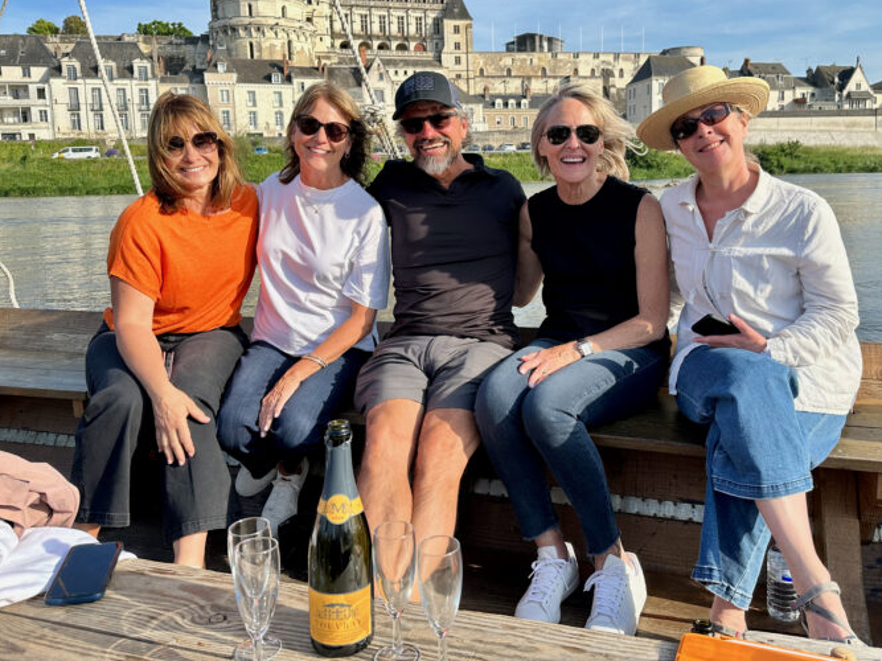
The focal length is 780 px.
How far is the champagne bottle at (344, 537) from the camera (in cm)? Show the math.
Edge pixels: (339, 418), (338, 656)
True size parallel to the image plane ~ 34.3 cm
Size in the image = sqrt((339 - 338)**2 + (656 - 418)**2) = 238 px
Depth = focal length * true size / size in the image = 780 * 34.3 / 238 = 112.4 cm
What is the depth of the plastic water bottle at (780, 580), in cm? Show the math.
Edge pixels: (774, 547), (785, 623)
True size parallel to the image plane ~ 18.6 cm
Size in the image = sqrt((785 - 774)**2 + (623 - 547)**2) = 77 px
Depth = focal length * true size / size in the image = 780 * 18.6 / 77 = 188.4 cm
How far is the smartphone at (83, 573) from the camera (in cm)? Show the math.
Edge pixels: (45, 603), (120, 544)
True size parallel to the image plane ~ 15.2 cm
Size in the image = sqrt((120 - 45)**2 + (603 - 544)**2) = 95 px
Depth = focal length * true size / size in the image = 780 * 15.2 / 95 = 124.8 cm
